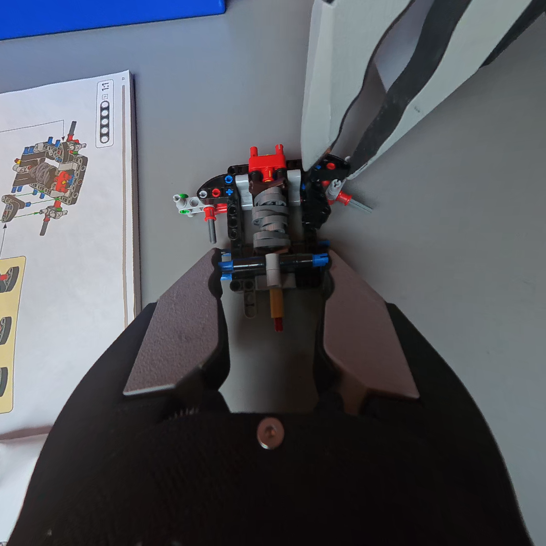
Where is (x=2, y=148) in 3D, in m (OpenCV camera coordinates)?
(-0.214, -0.098, 0.181)

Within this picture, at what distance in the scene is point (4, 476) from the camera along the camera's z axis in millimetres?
125

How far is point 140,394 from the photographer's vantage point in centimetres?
6.1

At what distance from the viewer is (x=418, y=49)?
94 millimetres

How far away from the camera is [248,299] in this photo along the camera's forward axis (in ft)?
0.448

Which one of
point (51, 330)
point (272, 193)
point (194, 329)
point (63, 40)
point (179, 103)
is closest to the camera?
point (194, 329)

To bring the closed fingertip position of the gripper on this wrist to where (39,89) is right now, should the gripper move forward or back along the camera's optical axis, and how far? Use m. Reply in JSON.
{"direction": "forward", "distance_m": 0.038}

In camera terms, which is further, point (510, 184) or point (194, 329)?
point (510, 184)

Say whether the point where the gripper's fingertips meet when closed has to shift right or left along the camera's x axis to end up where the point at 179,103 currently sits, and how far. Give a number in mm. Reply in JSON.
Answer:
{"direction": "left", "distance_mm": 75}

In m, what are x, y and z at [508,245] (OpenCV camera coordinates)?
(0.151, -0.018, 0.147)

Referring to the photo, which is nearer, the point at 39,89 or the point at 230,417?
the point at 230,417

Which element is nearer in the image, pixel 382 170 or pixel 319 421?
pixel 319 421

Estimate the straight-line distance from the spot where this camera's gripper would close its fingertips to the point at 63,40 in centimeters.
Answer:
27.3

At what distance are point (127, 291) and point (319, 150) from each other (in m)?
0.145

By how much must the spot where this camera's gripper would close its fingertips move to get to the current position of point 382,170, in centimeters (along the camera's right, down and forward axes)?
(7.8, -5.8, 1.0)

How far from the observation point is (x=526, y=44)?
0.570 feet

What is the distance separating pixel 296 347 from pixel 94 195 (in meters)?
0.180

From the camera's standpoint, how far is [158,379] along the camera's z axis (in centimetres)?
6.4

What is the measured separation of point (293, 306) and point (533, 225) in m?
0.164

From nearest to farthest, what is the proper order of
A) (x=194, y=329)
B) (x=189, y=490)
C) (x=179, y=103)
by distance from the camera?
(x=189, y=490), (x=194, y=329), (x=179, y=103)

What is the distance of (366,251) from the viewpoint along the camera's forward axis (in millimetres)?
152

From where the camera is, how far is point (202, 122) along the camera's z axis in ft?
0.587

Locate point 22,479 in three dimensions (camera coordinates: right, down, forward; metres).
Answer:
(-0.136, 0.112, 0.124)

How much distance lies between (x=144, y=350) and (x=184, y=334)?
12 millimetres

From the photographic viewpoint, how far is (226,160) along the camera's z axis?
0.171 m

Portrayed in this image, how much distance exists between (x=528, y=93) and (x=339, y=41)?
0.628 feet
